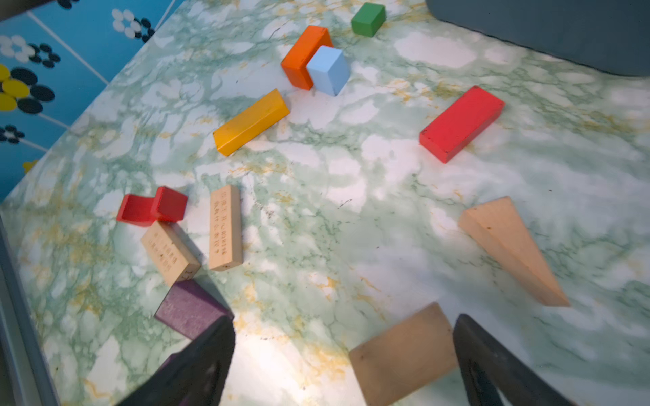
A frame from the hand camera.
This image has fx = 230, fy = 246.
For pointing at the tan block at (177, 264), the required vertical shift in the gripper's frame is down.
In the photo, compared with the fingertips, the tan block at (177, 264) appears higher.
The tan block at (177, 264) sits 192 millimeters from the gripper's fingertips.
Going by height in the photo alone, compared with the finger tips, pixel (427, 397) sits lower.
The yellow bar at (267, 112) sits 225 millimeters from the gripper's fingertips.
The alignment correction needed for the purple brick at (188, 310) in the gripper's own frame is 125 millimeters to the left and 74 millimeters down.
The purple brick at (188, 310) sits 159 millimeters from the gripper's fingertips.
